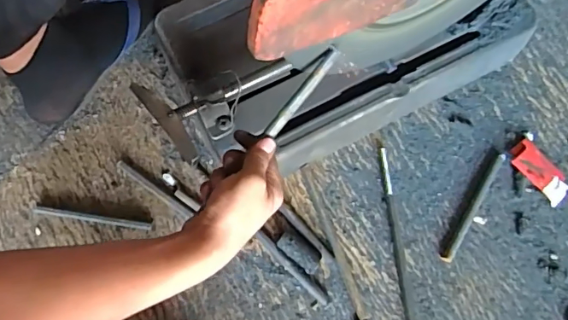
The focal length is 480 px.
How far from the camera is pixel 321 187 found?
0.626 m

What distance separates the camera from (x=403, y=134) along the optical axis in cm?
64.9

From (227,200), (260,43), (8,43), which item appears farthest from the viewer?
(8,43)

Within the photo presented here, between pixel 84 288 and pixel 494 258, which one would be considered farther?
pixel 494 258

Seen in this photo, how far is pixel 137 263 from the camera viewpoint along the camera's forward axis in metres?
0.342

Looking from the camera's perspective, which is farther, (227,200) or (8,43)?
(8,43)

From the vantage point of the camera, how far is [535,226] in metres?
0.614

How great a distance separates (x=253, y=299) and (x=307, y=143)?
0.200m

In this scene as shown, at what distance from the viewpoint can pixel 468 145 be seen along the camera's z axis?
64.4 centimetres

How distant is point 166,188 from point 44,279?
0.320 m

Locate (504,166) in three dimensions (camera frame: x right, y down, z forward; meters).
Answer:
(0.287, 0.009, 0.630)

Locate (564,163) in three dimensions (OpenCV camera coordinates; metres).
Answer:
(0.369, 0.004, 0.641)

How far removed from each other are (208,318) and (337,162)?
0.254m

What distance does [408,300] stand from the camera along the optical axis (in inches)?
23.12

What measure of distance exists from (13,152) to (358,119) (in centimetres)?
45.8

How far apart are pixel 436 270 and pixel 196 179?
1.062 feet

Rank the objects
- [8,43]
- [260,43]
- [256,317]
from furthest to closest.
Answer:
[256,317] > [8,43] > [260,43]

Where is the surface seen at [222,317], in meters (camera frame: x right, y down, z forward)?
(-0.074, 0.189, 0.578)

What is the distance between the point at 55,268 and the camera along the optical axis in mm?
312

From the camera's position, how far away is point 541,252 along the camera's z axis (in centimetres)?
60.4

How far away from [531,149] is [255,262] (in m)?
0.385

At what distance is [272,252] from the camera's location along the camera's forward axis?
0.597 meters

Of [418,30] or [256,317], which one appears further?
[256,317]
